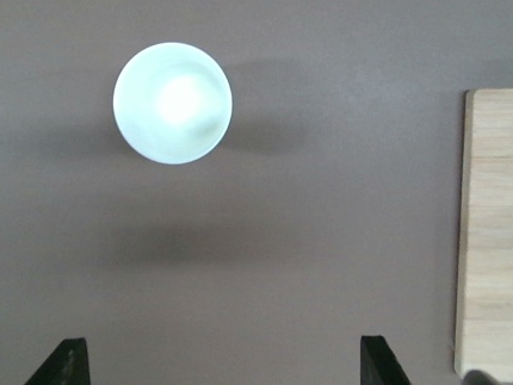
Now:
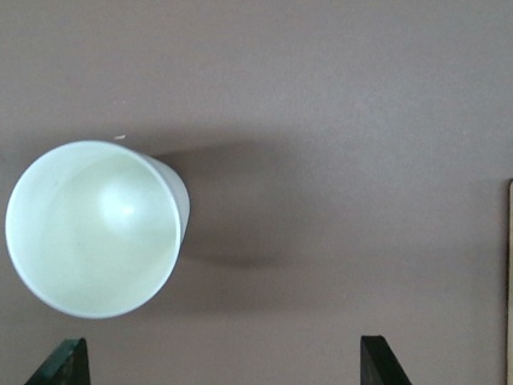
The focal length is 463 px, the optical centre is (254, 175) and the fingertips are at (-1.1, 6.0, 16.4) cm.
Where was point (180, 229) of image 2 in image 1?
[226, 118]
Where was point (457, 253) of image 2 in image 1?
[425, 145]
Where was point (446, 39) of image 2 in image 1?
out of view
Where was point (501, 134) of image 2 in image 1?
[461, 56]
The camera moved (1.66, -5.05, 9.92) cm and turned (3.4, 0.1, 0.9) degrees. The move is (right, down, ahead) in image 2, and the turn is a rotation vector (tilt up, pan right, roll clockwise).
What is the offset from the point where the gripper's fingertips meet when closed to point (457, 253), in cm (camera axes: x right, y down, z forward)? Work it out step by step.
In image 1: (425, 145)
Lens distortion: small
With the camera's turn undone = (425, 145) rotated by (-3.4, -0.1, -0.9) degrees = (423, 170)
Parallax in y = 170 − 253 = -83 px
Pixels from centre = 170 − 175 = -5 px
Depth = (focal length × move down − pixels from centre × move ahead) / parallax = (463 × (-5.05) − (-5) × 9.92) / (-83) = (-2338.15 − (-49.6)) / (-83) = -2288.55 / (-83) = 27.6 cm
Right of the camera = (x − centre x) × depth / focal length = (457 − 254) × 27.6 / 463 = 12.1 cm
Down from the camera = (y − centre y) × depth / focal length = (253 − 175) × 27.6 / 463 = 4.6 cm
From the fingertips = (right, down, depth) − fingertips = (12.1, 4.6, 27.6) − (-1.1, 6.0, 16.4) = (13.2, -1.4, 11.2) cm
Between the fingers? no
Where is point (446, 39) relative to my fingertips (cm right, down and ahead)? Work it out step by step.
In image 1: out of view, so can't triangulate
Depth by eye ≈ 26.3 cm
Right of the camera = (x − centre x) × depth / focal length = (446 − 254) × 26.3 / 463 = 10.9 cm
Down from the camera = (y − centre y) × depth / focal length = (39 − 175) × 26.3 / 463 = -7.7 cm
From the fingertips = (right, down, depth) − fingertips = (10.9, -7.7, 26.3) − (-1.1, 6.0, 16.4) = (12.0, -13.7, 9.9) cm
Between the fingers? no
